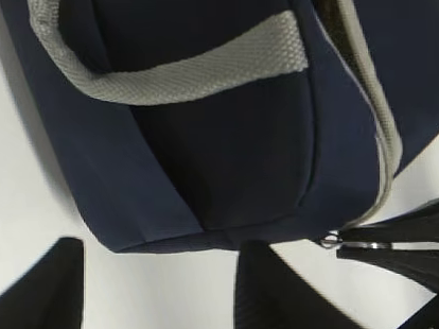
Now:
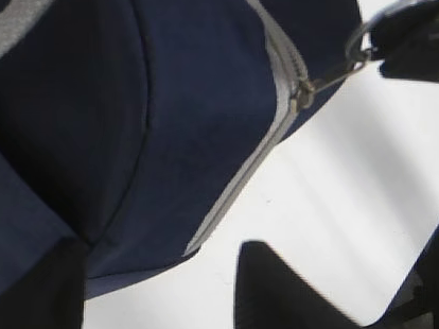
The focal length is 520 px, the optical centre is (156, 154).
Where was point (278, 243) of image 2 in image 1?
[298, 257]
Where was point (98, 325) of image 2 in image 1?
[124, 279]
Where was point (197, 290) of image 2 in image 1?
[217, 276]
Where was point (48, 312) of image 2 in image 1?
on the gripper
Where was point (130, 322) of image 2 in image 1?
[153, 286]
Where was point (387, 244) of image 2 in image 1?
[393, 288]
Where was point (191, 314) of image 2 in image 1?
[205, 296]
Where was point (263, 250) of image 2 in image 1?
on the gripper
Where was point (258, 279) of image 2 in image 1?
on the gripper
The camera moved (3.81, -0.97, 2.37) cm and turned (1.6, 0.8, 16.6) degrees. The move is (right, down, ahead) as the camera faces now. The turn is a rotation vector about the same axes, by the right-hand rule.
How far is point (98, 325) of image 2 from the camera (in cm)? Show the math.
Same point in image 1: (124, 279)
Lens distortion: small
Without the rotation = (124, 279) rotated by (-1.6, -0.8, -16.6) degrees = (156, 299)
Parallax in x = 156 - 98 = 58 px
Pixels from centre = 156 - 156 = 0 px
Depth = (focal length * move right - pixels from centre * move ahead) / parallax = (520 * 3.81 - 0 * 2.37) / 58 = (1981.2 - 0) / 58 = 1981.2 / 58 = 34.2 cm
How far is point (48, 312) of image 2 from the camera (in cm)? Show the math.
Same point in image 1: it moves with the camera, so can't triangulate
Estimated depth ~ 8.5 cm
